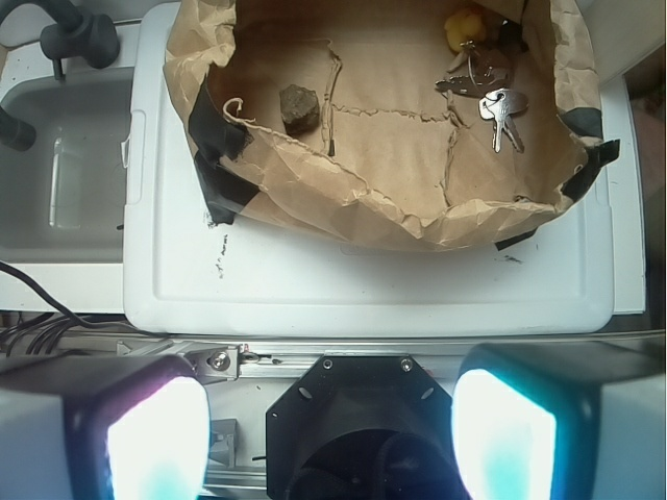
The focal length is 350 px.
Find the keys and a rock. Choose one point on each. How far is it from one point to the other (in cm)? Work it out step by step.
Keys: pixel (498, 108), depth ≈ 27.9 cm
Rock: pixel (300, 109), depth ≈ 26.1 cm
Difference across the image ≈ 16.5 cm
Depth difference = 27.9 - 26.1 = 1.8 cm
Distance = sqrt(difference across the image^2 + depth difference^2) = sqrt(16.5^2 + 1.8^2) = 16.6 cm
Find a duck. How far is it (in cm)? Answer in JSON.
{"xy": [466, 25], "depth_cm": 26.2}
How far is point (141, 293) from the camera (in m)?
0.285
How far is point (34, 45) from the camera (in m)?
0.317
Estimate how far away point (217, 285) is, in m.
0.284
